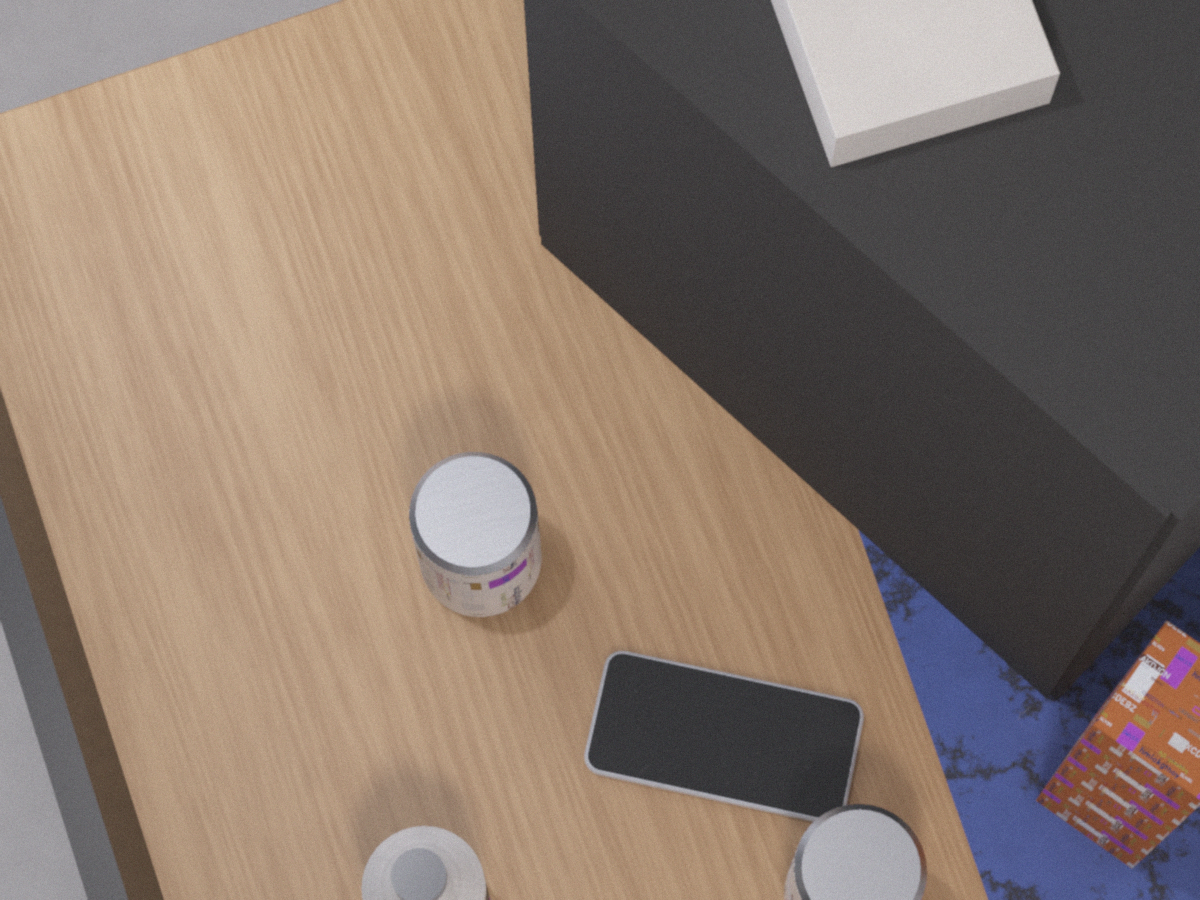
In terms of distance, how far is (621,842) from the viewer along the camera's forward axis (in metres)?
1.80

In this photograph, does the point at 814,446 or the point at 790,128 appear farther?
the point at 814,446

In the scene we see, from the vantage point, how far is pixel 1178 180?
147.5cm

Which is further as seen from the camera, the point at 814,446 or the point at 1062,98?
the point at 814,446

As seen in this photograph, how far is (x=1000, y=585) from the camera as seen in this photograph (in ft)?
5.62

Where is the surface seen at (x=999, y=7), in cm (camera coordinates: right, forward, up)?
(19.2, 146.1, 21.3)

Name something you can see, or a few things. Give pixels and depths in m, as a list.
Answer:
- box [1137,754]: 1.580 m
- phone [723,736]: 1.806 m

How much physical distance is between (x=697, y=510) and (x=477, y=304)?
0.19 meters

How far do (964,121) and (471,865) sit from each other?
1.669 ft

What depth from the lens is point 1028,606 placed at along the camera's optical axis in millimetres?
1703

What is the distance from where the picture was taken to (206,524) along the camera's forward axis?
185.4cm

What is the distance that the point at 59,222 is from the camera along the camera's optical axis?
1.91 m

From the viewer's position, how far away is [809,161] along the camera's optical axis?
58.22 inches

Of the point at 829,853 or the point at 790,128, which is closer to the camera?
the point at 790,128

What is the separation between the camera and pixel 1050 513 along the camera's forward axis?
1.55m

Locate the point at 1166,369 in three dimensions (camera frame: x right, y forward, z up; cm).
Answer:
(27.0, 144.7, 3.8)

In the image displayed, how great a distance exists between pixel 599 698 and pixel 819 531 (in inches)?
6.73

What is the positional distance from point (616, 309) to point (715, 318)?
0.520 ft
